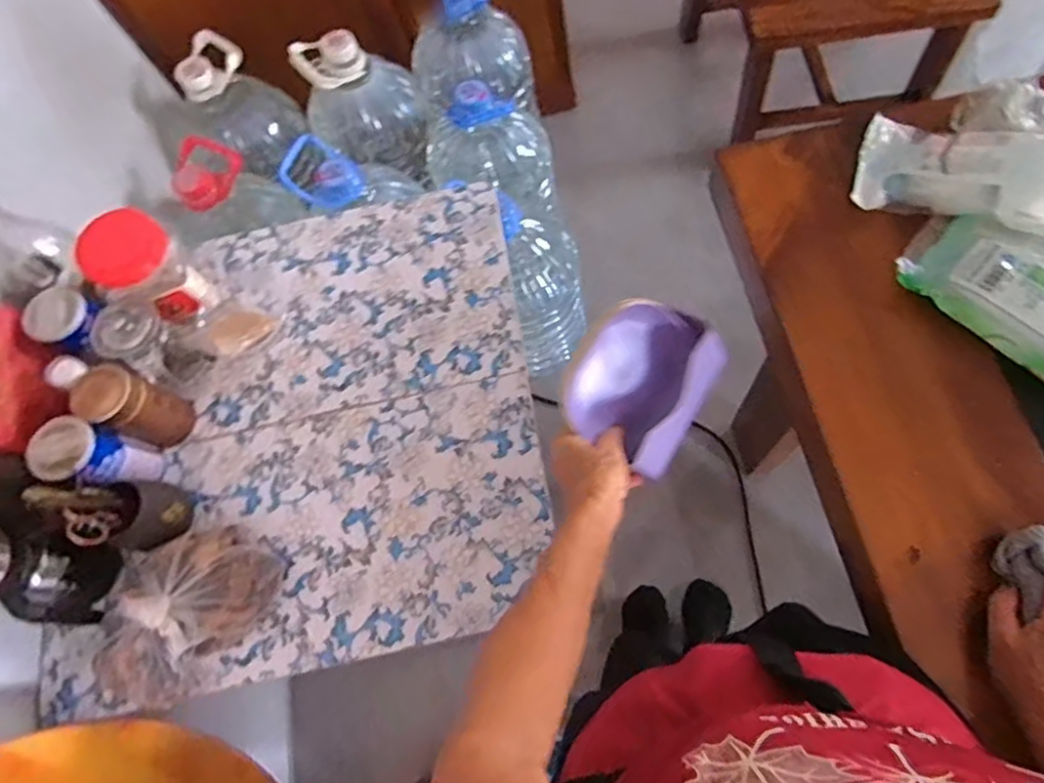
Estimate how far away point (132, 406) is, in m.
0.727
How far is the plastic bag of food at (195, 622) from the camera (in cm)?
70.0
